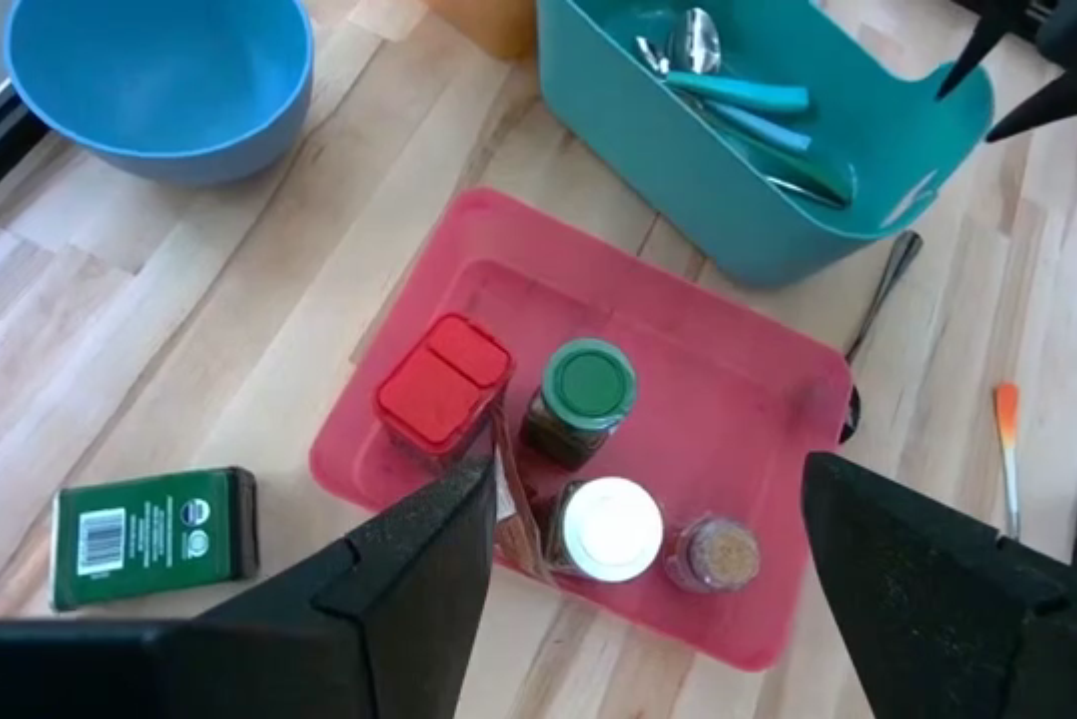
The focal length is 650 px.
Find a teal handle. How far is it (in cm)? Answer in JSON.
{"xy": [755, 97], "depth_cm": 46.8}
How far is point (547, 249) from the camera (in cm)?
39.5
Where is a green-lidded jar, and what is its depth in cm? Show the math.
Pixel: (581, 403)
Edge pixels: (543, 377), (617, 424)
Apparent size = √((617 - 543)² + (424 - 377)²) = 88 px
Physical size ≈ 4.0 cm
Distance from the camera = focal length · physical size / apparent size = 650 · 4.0 / 88 = 29.5 cm
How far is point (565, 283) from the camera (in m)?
0.420
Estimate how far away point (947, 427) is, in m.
0.457
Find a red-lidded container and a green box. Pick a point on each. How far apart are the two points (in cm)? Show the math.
Red-lidded container: pixel (439, 391), depth ≈ 31.0 cm
Green box: pixel (151, 533), depth ≈ 31.4 cm
Offset across the image ≈ 15.9 cm
Depth offset = 31.4 - 31.0 = 0.4 cm
Straight-line distance = √(offset across the image² + depth offset²) = √(15.9² + 0.4²) = 15.9 cm
